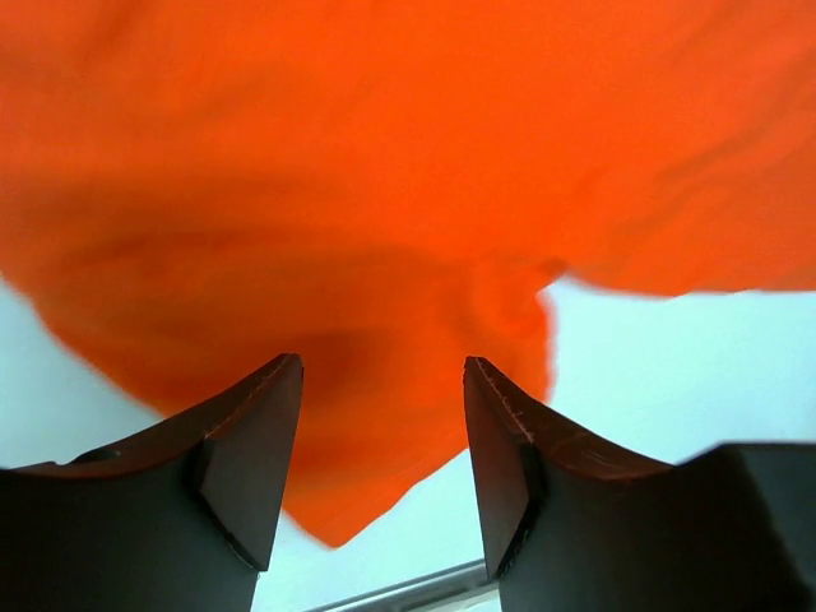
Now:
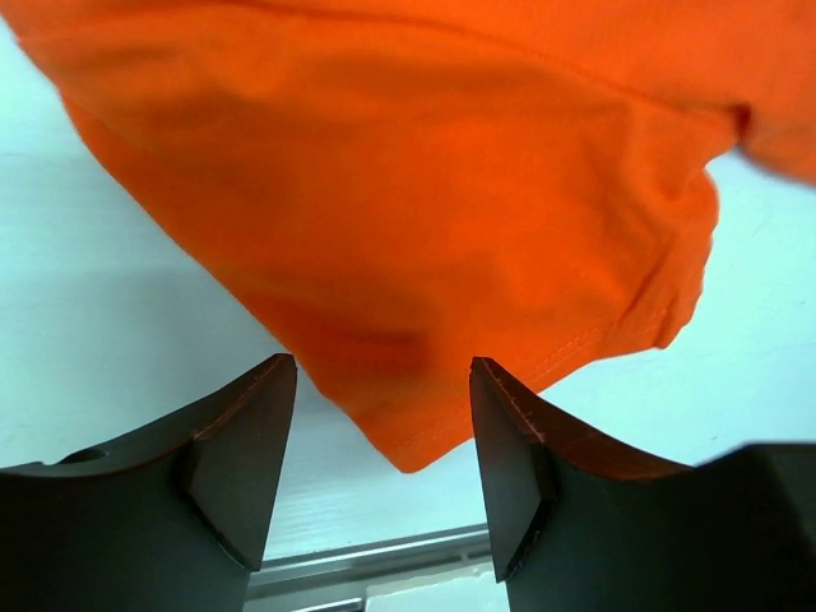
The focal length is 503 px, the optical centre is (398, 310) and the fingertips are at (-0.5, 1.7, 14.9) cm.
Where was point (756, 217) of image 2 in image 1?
[591, 322]
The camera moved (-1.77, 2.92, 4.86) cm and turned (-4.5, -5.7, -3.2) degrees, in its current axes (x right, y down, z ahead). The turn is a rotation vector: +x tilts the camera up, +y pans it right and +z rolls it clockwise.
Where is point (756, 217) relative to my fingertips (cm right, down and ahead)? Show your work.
Same point in image 1: (591, 322)
Lens distortion: small
With the camera's turn undone = (591, 322) rotated by (4.5, 5.7, 3.2) degrees = (651, 295)
Parallax in x = 651 - 756 = -105 px
Pixels from centre = 651 - 398 = 253 px
Depth = (focal length × move right - pixels from centre × move ahead) / parallax = (503 × (-1.77) - 253 × 4.86) / (-105) = (-890.31 - 1229.58) / (-105) = -2119.89 / (-105) = 20.2 cm
Right of the camera ≈ 14.6 cm
Down from the camera ≈ -3.8 cm
Offset = (right, down, depth) - fingertips = (14.6, -3.8, 20.2) - (-0.5, 1.7, 14.9) = (15.1, -5.5, 5.3) cm
Between the fingers? no
